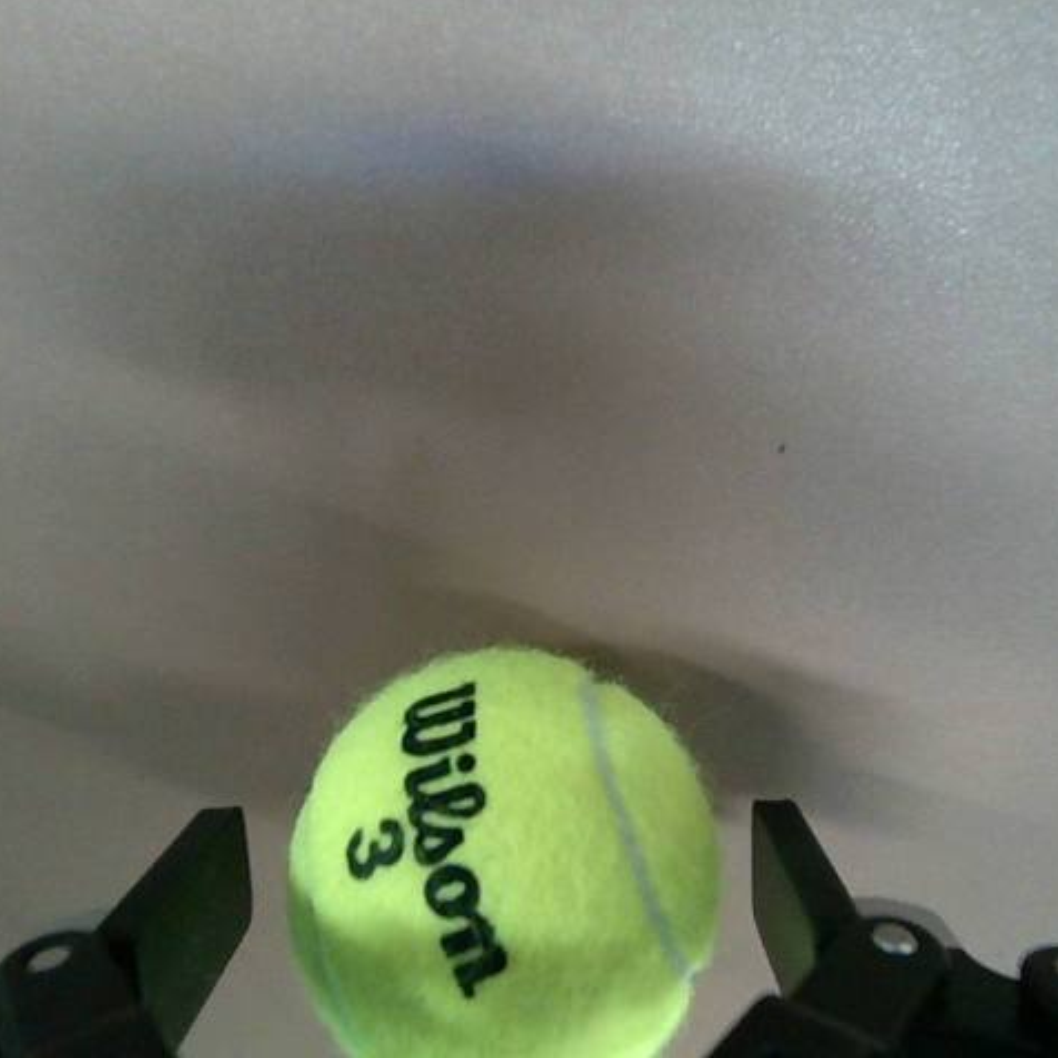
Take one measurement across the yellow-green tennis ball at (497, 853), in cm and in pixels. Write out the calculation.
Physical size ≈ 6.2 cm
Edge pixels: (292, 853), (716, 853)
Size in pixels = 716 - 292 = 424 px
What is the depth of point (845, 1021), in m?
0.09
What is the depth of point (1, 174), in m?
0.14
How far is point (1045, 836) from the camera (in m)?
0.16
